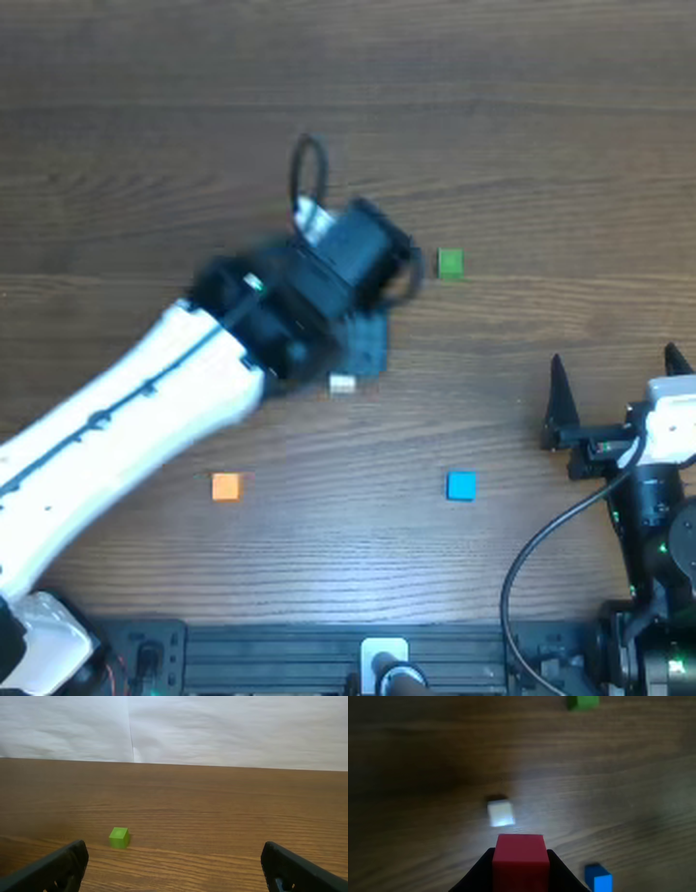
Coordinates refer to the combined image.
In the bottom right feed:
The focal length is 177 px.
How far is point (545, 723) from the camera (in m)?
0.227
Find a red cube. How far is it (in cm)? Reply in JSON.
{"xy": [520, 856], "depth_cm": 8.0}
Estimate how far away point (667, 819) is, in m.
0.265
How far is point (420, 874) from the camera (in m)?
0.224
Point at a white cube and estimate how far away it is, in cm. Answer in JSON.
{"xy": [501, 813], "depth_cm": 21.1}
